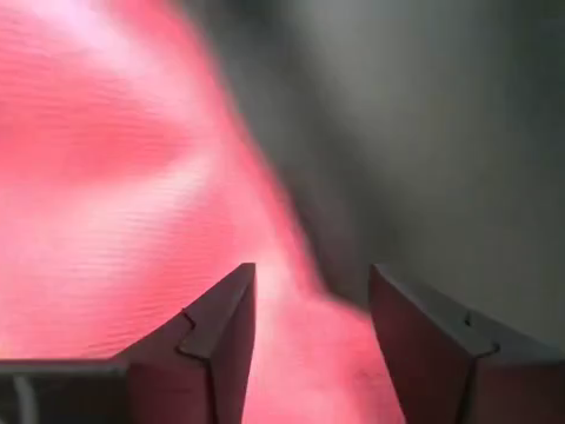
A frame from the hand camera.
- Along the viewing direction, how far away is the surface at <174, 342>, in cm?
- The camera is 6.2 cm from the surface at <174, 342>.
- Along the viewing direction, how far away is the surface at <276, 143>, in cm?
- The camera is 17.5 cm from the surface at <276, 143>.
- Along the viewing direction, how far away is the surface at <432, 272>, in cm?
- The camera is 11.2 cm from the surface at <432, 272>.
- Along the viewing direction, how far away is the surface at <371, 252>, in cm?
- The camera is 12.5 cm from the surface at <371, 252>.
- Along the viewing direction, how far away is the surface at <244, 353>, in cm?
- The camera is 8.5 cm from the surface at <244, 353>.
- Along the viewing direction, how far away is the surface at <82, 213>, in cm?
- The camera is 14.6 cm from the surface at <82, 213>.
